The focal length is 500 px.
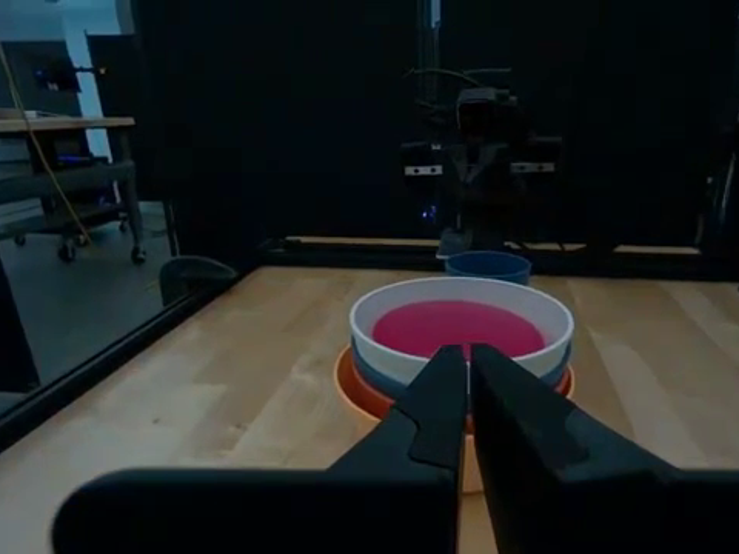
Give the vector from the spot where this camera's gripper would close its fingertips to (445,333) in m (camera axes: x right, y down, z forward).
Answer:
(0.039, 0.024, 0.278)

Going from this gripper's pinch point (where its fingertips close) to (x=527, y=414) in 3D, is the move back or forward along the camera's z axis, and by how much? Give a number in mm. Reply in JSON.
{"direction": "back", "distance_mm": 39}

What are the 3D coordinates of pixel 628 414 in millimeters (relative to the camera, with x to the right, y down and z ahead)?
(221, 118, 402)

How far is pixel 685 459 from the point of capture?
34.6cm

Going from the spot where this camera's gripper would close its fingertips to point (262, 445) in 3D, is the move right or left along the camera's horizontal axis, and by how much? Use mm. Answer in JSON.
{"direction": "left", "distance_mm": 103}

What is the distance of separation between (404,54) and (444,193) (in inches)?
27.90

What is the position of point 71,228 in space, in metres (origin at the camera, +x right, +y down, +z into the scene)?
(-1.975, -0.322, 3.514)

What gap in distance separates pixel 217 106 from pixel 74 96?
310.0 cm

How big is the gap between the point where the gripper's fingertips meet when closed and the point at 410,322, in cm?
27.7

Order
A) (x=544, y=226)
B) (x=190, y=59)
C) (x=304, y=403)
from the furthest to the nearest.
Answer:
(x=190, y=59) > (x=544, y=226) > (x=304, y=403)

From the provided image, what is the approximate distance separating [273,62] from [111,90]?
119.04 inches

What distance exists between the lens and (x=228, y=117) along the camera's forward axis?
1337 millimetres

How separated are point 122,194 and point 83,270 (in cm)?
62.2

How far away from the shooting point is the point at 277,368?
0.507 meters

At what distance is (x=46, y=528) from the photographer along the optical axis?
329 millimetres

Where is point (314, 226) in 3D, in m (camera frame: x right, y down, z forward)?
(-0.141, -0.132, 1.344)

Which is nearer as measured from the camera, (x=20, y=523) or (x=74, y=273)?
(x=20, y=523)

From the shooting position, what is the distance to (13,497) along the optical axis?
35.7 centimetres

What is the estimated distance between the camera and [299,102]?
1261mm

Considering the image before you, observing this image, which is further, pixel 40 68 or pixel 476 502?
pixel 40 68

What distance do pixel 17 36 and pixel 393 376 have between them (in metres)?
4.989

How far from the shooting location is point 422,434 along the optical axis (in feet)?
0.210

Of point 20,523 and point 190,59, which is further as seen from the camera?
point 190,59

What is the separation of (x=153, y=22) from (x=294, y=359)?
118.2 centimetres

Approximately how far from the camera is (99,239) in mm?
4015

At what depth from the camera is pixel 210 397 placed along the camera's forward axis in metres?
0.464

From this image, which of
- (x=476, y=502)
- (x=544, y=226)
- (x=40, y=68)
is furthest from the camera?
(x=40, y=68)
